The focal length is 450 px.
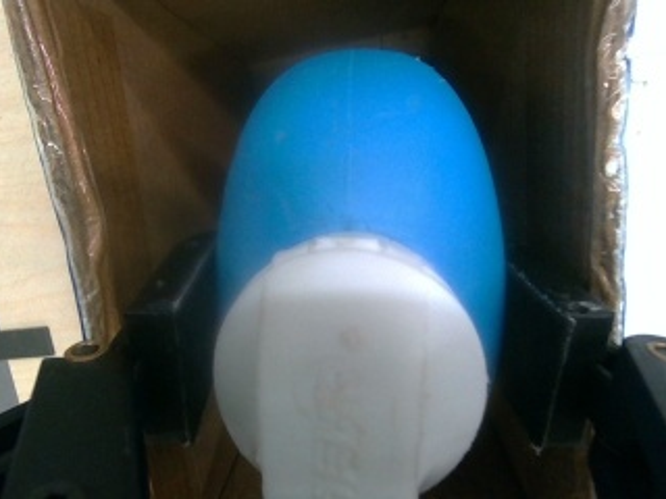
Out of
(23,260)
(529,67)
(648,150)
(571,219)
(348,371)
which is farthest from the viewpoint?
(23,260)

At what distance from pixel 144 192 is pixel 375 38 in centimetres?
15.8

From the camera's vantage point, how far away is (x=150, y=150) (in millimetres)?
111

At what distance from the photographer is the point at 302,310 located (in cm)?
6.0

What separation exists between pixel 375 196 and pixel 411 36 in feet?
0.56

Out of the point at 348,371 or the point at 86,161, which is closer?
the point at 348,371

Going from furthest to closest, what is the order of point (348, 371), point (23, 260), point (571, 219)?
1. point (23, 260)
2. point (571, 219)
3. point (348, 371)

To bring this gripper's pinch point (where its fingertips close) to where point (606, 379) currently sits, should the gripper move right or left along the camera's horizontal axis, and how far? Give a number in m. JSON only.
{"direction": "right", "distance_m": 0.040}

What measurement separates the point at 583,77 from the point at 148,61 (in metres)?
0.10

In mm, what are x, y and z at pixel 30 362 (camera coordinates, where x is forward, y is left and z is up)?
(280, 199, -75)

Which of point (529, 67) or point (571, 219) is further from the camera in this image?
point (529, 67)

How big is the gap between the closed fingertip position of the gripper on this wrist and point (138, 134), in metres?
0.06

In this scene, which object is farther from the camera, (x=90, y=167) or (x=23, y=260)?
(x=23, y=260)

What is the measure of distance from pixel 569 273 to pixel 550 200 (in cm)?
1.4

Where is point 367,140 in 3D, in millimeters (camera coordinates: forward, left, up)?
(75, -6, 18)

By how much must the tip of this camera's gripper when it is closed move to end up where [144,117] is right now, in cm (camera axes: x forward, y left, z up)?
(0.4, 5.3, 4.2)

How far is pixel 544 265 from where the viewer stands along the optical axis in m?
0.09

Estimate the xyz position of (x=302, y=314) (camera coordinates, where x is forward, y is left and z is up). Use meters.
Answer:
(0.060, 0.004, -0.009)

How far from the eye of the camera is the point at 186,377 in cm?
7.3

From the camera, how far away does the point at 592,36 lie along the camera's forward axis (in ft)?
0.25

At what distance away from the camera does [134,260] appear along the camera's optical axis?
88mm

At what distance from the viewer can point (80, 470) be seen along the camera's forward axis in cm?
4.8

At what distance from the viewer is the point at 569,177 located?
92 millimetres

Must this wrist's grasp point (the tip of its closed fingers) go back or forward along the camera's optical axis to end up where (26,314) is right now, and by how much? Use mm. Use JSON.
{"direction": "forward", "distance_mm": 161}

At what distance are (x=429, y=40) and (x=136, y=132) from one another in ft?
0.50

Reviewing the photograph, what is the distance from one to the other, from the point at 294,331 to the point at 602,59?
65mm

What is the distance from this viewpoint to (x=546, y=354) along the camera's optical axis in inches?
3.04
